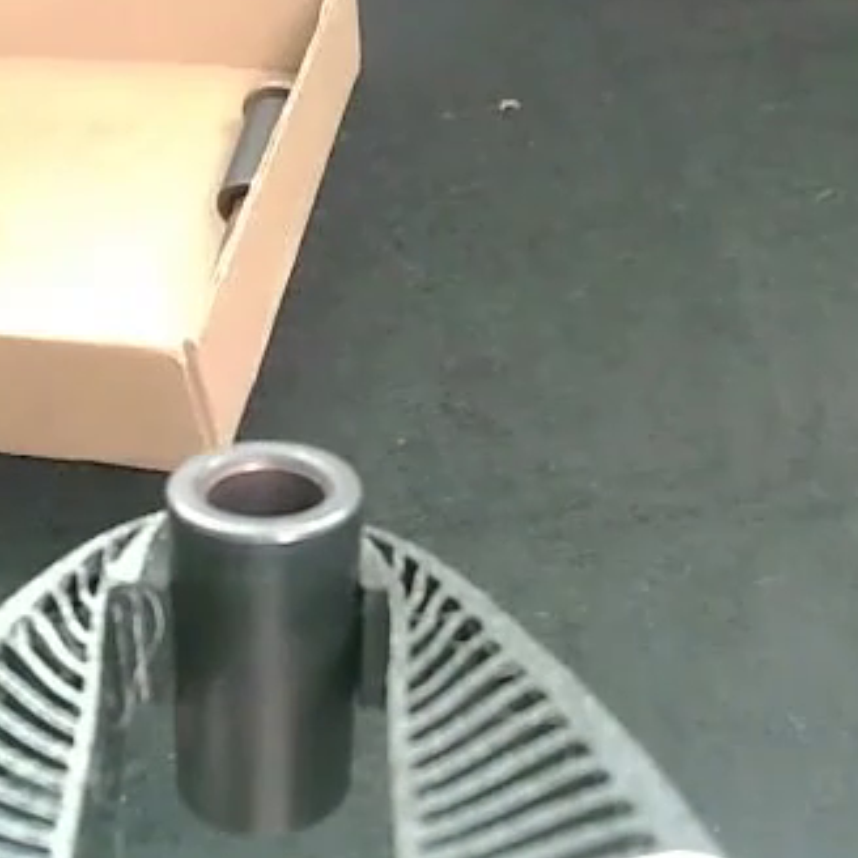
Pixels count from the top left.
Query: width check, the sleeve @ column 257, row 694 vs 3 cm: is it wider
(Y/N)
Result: N
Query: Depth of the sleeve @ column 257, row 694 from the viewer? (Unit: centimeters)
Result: 11.8 cm
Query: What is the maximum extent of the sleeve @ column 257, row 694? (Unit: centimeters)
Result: 4.1 cm
